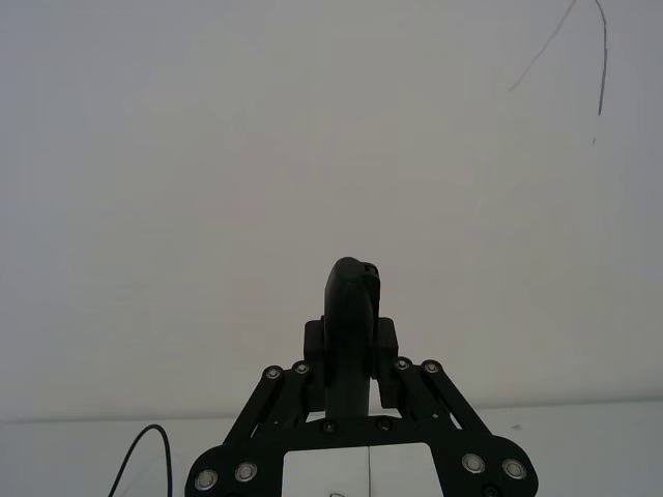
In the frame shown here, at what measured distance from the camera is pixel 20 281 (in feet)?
1.716

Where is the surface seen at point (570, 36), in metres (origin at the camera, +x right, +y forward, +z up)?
(0.223, 0.374, 0.197)

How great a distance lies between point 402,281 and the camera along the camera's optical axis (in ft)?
1.469

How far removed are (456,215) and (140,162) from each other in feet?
1.143

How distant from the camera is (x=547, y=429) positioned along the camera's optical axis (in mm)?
404

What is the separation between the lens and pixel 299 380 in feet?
0.476

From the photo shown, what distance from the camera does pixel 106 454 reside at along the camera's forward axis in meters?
0.519

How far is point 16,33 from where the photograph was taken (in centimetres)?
42.8

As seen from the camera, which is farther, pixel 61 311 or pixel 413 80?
pixel 61 311

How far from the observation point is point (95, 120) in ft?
1.457

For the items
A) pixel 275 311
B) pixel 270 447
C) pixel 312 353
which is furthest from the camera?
pixel 275 311

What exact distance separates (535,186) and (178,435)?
20.53 inches

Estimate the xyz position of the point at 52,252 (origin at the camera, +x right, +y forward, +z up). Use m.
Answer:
(-0.345, 0.503, -0.004)

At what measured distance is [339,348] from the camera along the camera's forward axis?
0.152m

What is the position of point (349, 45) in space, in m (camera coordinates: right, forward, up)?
(0.020, 0.394, 0.198)

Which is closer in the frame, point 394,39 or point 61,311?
point 394,39

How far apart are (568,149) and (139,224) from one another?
46.4cm

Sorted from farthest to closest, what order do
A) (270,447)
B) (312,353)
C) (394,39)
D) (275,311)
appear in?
(275,311)
(394,39)
(312,353)
(270,447)

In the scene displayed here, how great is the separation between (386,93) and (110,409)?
0.567 m

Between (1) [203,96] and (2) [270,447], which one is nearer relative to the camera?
(2) [270,447]

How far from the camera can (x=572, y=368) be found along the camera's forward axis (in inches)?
17.73

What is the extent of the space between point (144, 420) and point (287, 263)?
33.9 centimetres

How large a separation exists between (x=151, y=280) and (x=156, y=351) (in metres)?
0.105
